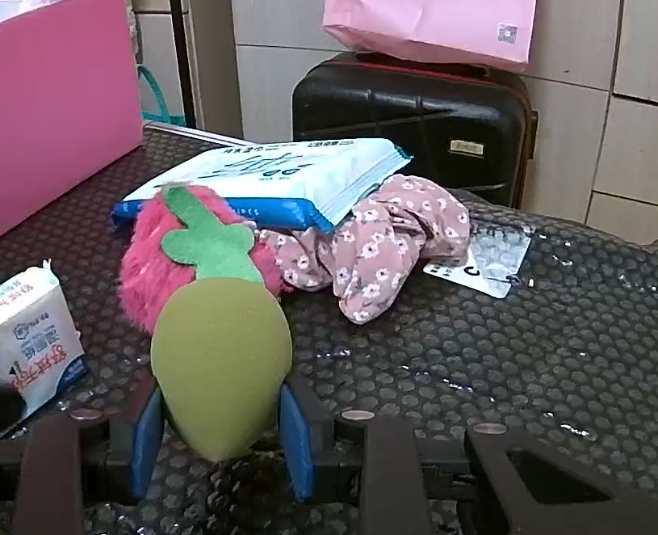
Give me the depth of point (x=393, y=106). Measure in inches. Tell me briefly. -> Point (x=393, y=106) has a depth from the camera of 32.9 in.
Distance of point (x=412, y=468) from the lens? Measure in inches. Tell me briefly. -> Looking through the camera, point (x=412, y=468) is about 3.3 in away.
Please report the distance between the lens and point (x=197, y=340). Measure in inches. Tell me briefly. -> The range from the camera to point (x=197, y=340) is 5.3 in.
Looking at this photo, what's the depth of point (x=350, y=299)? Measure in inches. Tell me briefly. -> In this image, the depth of point (x=350, y=299) is roughly 9.2 in.
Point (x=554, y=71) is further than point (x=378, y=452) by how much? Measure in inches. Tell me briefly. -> Along the optical axis, point (x=554, y=71) is offset behind point (x=378, y=452) by 33.3 in.
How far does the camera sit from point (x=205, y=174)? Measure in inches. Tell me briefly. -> In this image, the depth of point (x=205, y=174) is roughly 11.2 in.
